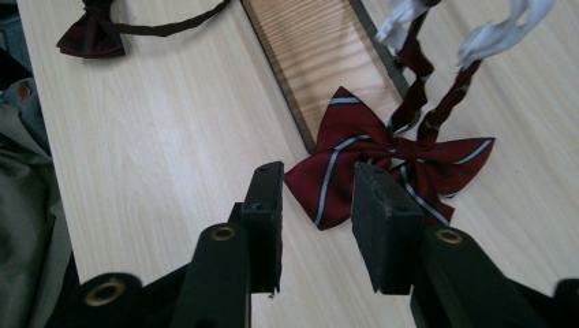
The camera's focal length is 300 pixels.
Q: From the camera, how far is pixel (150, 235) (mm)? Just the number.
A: 265
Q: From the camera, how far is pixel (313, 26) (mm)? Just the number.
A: 282
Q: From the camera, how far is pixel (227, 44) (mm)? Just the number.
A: 296
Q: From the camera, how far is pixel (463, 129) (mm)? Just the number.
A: 264
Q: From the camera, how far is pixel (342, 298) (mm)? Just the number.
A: 245
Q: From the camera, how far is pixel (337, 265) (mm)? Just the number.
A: 250
